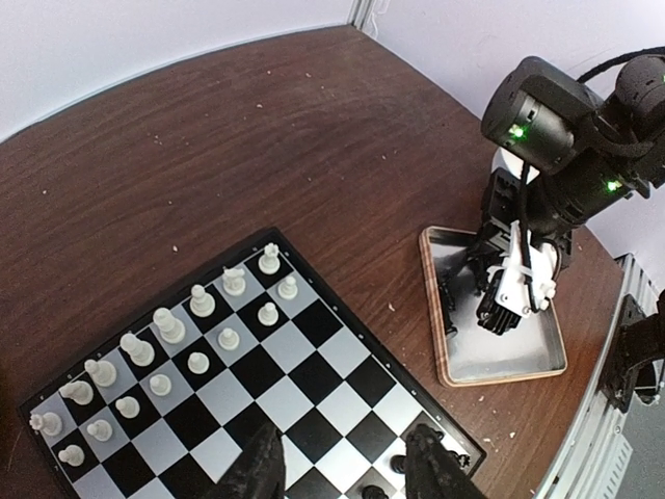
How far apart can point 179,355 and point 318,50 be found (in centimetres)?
51.4

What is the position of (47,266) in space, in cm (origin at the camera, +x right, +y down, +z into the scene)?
(-27.4, 0.7, 24.6)

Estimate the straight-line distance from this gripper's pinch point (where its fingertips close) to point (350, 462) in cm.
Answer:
16.9

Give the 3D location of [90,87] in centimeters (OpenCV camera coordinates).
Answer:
(-35.4, -24.1, 36.5)

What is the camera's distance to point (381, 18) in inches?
24.70

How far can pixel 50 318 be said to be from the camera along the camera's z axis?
0.748 feet

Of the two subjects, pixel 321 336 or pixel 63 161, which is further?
pixel 63 161

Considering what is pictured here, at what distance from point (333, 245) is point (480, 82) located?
0.466 m

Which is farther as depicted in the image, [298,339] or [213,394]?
[298,339]

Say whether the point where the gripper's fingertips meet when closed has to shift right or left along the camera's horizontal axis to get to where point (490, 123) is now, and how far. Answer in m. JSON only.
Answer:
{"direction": "right", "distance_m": 0.104}

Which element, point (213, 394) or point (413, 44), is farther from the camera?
point (413, 44)

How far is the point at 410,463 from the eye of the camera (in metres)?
0.079

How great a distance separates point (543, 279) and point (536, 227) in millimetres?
44

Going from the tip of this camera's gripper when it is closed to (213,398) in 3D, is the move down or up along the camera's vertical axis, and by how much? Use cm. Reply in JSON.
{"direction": "down", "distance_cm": 4.8}

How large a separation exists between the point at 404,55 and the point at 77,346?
28.97 inches

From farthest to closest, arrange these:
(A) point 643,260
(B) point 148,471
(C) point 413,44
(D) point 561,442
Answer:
1. (C) point 413,44
2. (A) point 643,260
3. (D) point 561,442
4. (B) point 148,471

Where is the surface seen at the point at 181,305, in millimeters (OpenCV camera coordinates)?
(-126, 36, 254)

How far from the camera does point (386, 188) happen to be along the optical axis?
394 millimetres

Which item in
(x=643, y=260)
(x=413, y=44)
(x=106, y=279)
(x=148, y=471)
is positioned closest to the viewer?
(x=148, y=471)

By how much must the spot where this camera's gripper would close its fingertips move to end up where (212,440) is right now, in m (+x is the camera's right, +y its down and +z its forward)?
(-0.093, 0.075, 0.121)

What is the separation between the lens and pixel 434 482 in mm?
62

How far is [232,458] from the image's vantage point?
211 mm

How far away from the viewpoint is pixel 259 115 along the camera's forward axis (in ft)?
1.319

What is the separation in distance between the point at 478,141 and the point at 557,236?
11.34 inches

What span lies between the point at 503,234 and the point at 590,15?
0.425m

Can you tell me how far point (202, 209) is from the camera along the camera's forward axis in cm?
31.9

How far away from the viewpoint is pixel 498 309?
0.267 meters
